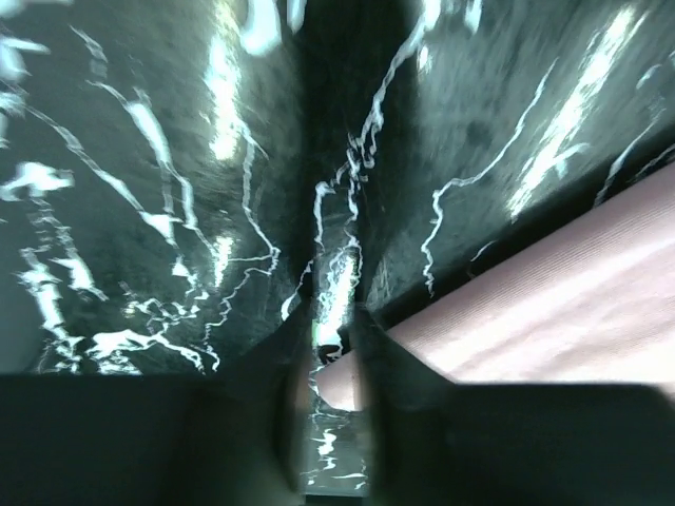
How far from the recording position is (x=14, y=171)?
114 millimetres

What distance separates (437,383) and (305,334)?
0.155 ft

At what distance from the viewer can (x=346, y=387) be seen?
0.563 ft

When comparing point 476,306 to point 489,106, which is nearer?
point 489,106

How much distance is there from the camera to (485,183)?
4.56 inches

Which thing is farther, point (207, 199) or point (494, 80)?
point (207, 199)

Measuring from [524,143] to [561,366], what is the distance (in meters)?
0.11

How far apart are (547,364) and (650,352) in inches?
1.47

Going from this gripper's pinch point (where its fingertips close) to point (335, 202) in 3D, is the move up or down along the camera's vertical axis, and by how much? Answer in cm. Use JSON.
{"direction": "up", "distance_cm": 3.5}

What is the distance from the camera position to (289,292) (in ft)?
0.48

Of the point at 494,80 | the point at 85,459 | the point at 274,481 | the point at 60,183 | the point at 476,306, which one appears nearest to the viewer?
the point at 85,459

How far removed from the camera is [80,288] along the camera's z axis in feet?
0.48

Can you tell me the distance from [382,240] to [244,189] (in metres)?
0.04

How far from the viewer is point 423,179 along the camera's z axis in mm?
115

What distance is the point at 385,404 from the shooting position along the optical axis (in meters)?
0.06

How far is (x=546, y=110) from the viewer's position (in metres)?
0.10

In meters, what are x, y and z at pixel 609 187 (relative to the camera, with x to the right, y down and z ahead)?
(0.077, -0.020, 0.116)

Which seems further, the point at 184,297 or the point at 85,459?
the point at 184,297

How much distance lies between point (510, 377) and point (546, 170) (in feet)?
0.34

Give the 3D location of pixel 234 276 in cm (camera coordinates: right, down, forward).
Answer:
(-3.6, 0.7, 14.2)

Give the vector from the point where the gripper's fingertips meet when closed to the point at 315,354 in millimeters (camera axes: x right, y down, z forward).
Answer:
(-8, 22, 24)

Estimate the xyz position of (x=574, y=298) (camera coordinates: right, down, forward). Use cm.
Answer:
(8.0, 1.4, 13.8)

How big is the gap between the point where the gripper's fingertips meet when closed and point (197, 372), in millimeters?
79

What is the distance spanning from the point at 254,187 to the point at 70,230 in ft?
0.21

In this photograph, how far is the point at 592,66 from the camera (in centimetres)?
9.4

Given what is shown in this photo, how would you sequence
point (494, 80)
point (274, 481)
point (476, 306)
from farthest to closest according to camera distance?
point (476, 306)
point (494, 80)
point (274, 481)

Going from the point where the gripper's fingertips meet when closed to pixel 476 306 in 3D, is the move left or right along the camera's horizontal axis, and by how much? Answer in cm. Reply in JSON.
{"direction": "right", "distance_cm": 4.9}
